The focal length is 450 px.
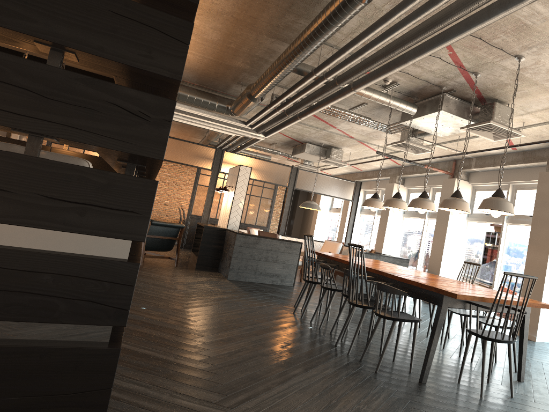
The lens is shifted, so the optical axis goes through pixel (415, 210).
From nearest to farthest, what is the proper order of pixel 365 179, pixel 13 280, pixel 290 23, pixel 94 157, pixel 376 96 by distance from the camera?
pixel 13 280 → pixel 290 23 → pixel 376 96 → pixel 94 157 → pixel 365 179

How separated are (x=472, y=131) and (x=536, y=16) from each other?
2321 millimetres

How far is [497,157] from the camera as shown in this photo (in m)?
8.53

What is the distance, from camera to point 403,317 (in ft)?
13.0

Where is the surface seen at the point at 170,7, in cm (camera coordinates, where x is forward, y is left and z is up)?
(223, 123, 102)

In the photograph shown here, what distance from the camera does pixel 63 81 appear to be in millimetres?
1886

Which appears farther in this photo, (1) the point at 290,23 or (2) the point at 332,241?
(2) the point at 332,241

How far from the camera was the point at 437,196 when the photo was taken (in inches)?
429

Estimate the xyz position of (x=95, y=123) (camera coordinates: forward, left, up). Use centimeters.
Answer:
(194, 140, 38)

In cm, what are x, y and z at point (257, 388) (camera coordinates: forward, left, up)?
(296, 105, -118)

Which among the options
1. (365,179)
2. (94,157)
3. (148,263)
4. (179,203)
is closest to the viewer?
(94,157)

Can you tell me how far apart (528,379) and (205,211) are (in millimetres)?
9542

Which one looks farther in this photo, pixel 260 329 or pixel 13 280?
pixel 260 329

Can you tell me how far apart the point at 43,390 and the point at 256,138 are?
7.58 metres

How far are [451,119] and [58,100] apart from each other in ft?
15.2

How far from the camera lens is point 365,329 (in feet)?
18.1

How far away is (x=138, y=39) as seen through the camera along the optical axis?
2.02 m

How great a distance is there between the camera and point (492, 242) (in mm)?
8856

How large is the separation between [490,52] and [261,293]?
16.0 ft

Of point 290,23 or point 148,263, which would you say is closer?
point 290,23

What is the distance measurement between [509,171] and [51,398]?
25.0 ft

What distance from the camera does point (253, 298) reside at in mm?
6339

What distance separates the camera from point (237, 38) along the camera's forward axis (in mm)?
5124
